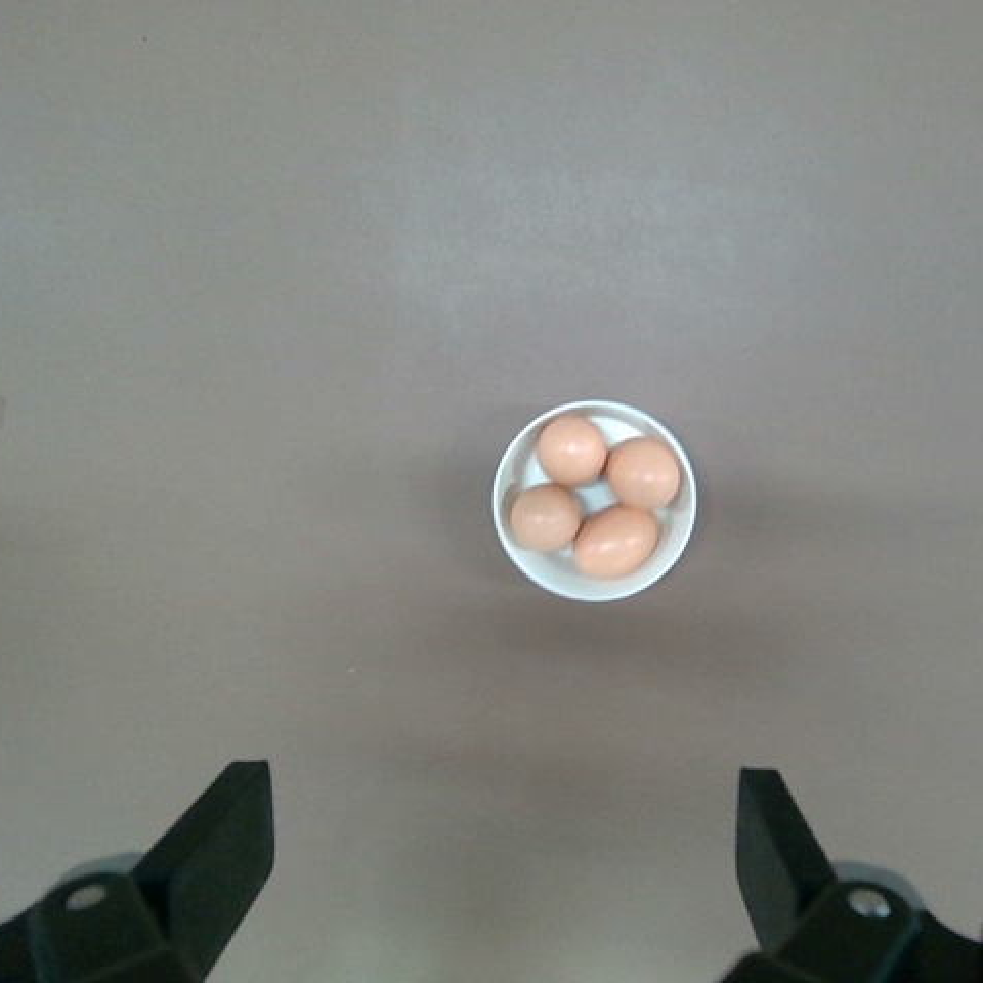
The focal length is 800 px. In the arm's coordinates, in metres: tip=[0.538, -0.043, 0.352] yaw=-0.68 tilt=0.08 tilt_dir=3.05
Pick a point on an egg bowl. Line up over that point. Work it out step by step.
Egg bowl: at (551, 572)
Spot straight below the gripper: (577, 510)
Offset right in the image ≈ -0.017 m
Offset up in the image ≈ -0.039 m
Image right, in the arm's axes = (cos(yaw), sin(yaw)) = (cos(-0.68), sin(-0.68)) = (0.778, -0.629)
Image up, in the arm's axes = (-sin(yaw), cos(yaw)) = (0.629, 0.778)
Move = offset right · image right + offset up · image up = -0.017 · (0.778, -0.629) + (-0.039) · (0.629, 0.778) = (-0.038, -0.020) m
New position = tip + move = (0.538, -0.043) + (-0.038, -0.020) = (0.500, -0.063) m
Length of the move = √((-0.038)² + (-0.020)²) = 0.043 m
Lined up before moving (within 0.02 m)? 0.043 ≥ 0.02, so no
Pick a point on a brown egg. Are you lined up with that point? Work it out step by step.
Brown egg: at (615, 541)
Spot straight below the gripper: (577, 510)
Offset right in the image ≈ 0.022 m
Offset up in the image ≈ -0.018 m
Image right, in the arm's axes = (cos(yaw), sin(yaw)) = (cos(-0.68), sin(-0.68)) = (0.778, -0.629)
Image up, in the arm's axes = (-sin(yaw), cos(yaw)) = (0.629, 0.778)
Move = offset right · image right + offset up · image up = 0.022 · (0.778, -0.629) + (-0.018) · (0.629, 0.778) = (0.006, -0.028) m
New position = tip + move = (0.538, -0.043) + (0.006, -0.028) = (0.544, -0.071) m
Length of the move = √(0.006² + (-0.028)²) = 0.029 m
Lined up (within 0.02 m)? 0.029 ≥ 0.02, so no
